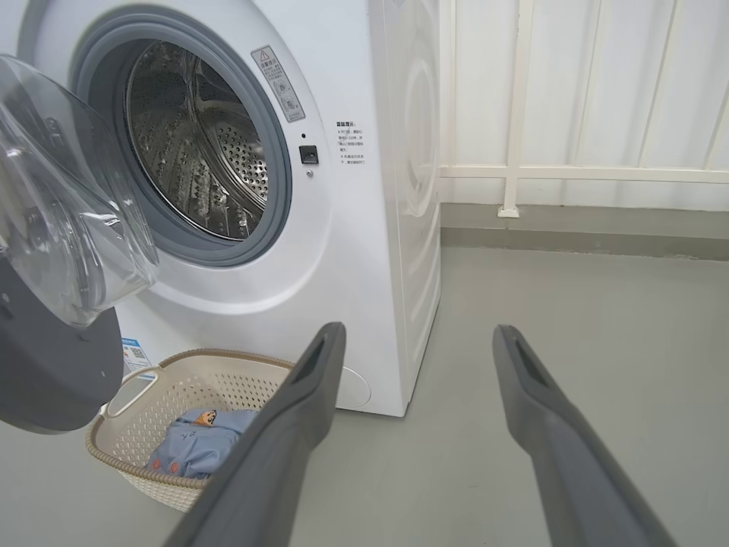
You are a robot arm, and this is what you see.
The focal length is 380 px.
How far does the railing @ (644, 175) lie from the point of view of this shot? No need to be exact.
approx. 41 in
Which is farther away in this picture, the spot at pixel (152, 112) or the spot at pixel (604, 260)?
the spot at pixel (604, 260)
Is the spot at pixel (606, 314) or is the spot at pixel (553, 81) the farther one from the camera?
the spot at pixel (553, 81)
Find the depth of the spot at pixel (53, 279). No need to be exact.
approx. 14 in
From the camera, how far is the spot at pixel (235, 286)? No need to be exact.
approx. 24 in
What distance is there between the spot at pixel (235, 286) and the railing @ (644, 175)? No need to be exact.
approx. 45 in
